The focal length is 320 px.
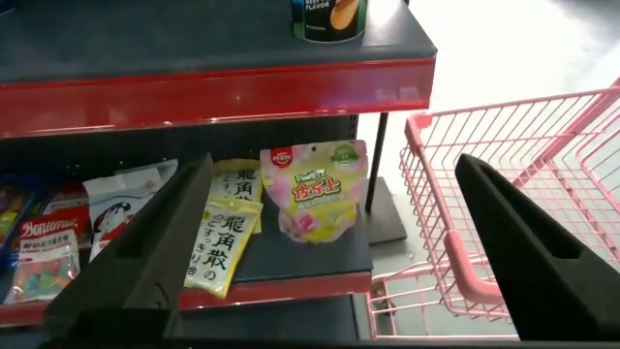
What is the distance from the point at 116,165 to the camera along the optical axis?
2.352ft

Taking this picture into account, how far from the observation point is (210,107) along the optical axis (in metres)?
0.249

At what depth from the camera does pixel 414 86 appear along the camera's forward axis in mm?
254

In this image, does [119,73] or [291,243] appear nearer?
[119,73]

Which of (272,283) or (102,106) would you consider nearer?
(102,106)

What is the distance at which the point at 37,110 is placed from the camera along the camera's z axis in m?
0.243

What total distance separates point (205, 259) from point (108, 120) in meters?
0.366

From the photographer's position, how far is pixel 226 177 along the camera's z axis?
68.9 cm

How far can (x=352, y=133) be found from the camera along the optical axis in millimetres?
703

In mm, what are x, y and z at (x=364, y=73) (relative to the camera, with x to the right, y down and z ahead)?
(44, -79, 247)

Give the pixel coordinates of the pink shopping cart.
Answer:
[542, 145]

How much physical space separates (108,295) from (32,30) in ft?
1.153

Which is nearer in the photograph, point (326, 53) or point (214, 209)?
point (326, 53)

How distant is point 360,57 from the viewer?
244mm

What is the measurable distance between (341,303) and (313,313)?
0.276 feet

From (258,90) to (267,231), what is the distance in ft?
1.355

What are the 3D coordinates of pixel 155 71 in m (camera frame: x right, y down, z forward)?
(-0.114, -0.078, 0.239)

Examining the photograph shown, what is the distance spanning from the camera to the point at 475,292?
0.329m
